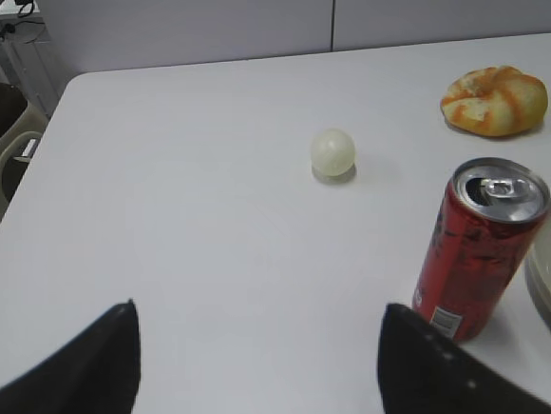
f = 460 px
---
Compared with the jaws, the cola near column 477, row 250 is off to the right.
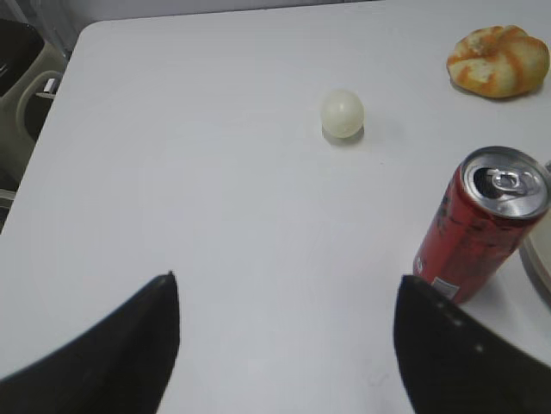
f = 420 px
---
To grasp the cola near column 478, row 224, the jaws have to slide right.
